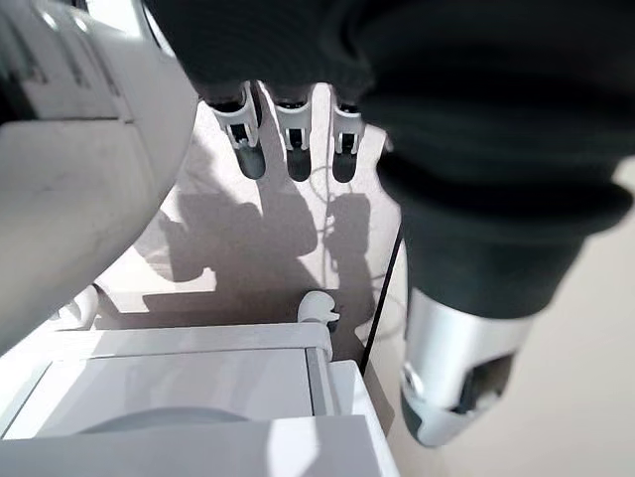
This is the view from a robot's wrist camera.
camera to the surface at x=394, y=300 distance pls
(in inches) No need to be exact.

around 31 inches

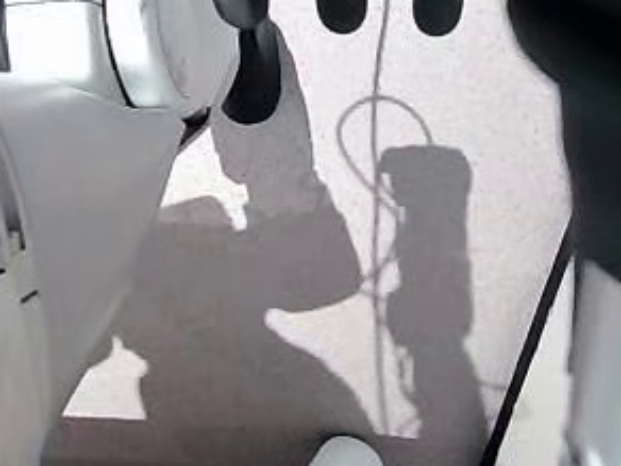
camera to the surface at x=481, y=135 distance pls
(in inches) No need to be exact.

around 27 inches

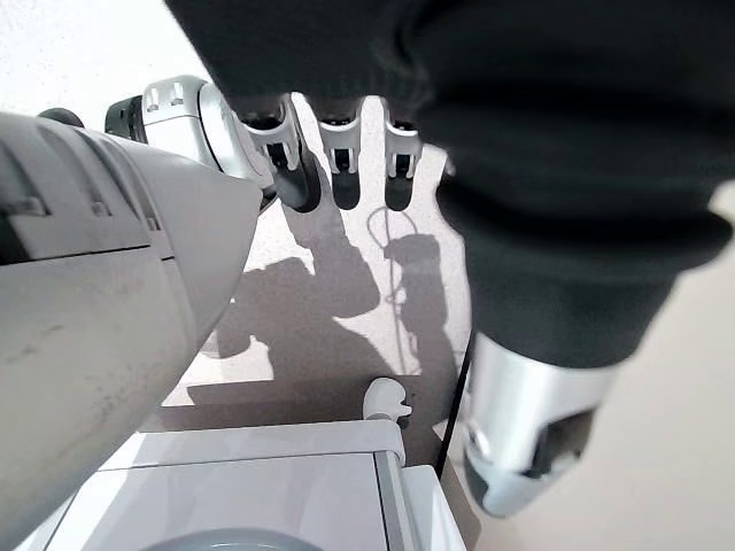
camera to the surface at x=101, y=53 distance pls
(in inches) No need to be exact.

around 20 inches

